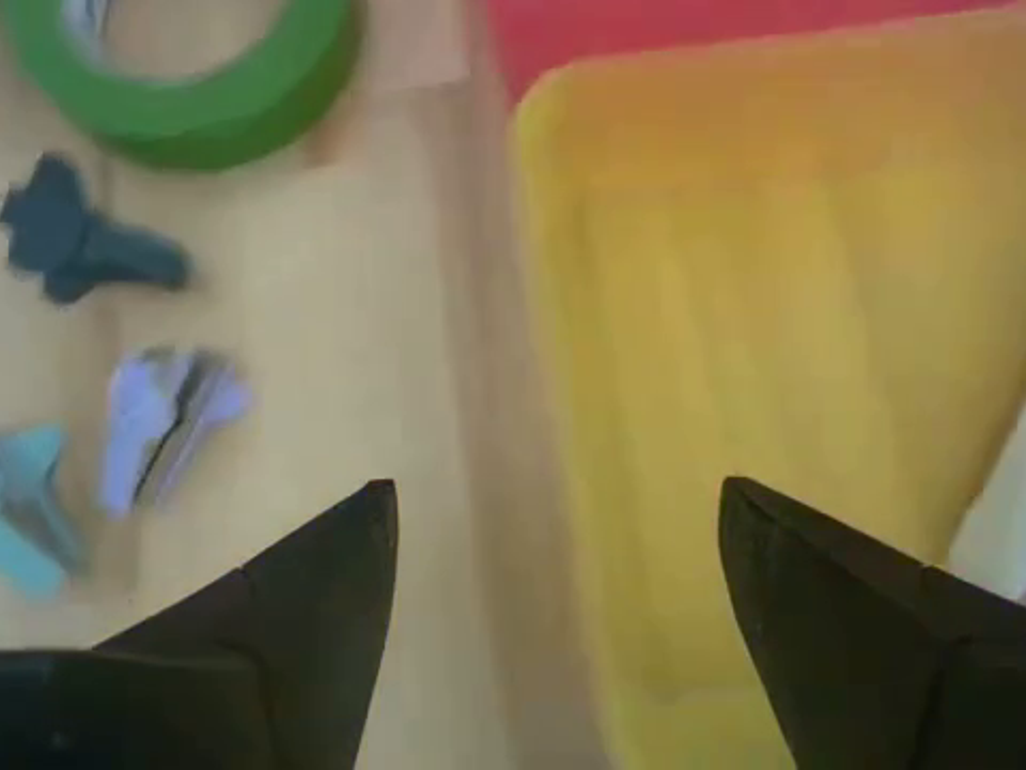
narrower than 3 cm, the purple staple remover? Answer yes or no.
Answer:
No.
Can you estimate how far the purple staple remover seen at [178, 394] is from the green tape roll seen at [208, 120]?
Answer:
The distance is about 9.0 cm.
